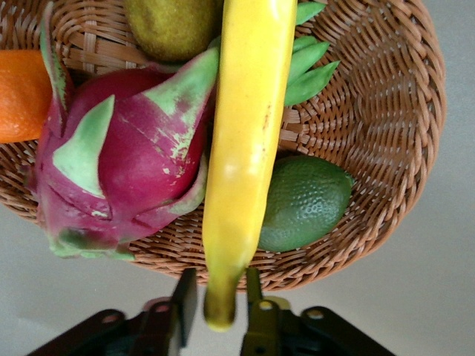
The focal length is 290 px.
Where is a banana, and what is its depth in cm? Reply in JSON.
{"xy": [257, 27], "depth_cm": 14.0}
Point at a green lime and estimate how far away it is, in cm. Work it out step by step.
Location: (309, 194)
Endpoints: (299, 247), (316, 157)
Size in pixels = √((316 - 299)² + (247 - 157)²) = 92 px
Actual size ≈ 6.4 cm
Depth = focal length × actual size / size in pixels = 290 × 6.4 / 92 = 20.2 cm
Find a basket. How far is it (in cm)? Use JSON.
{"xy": [375, 122], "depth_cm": 20.6}
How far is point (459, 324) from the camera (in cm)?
29.6
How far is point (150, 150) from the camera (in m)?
0.151
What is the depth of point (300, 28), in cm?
19.7
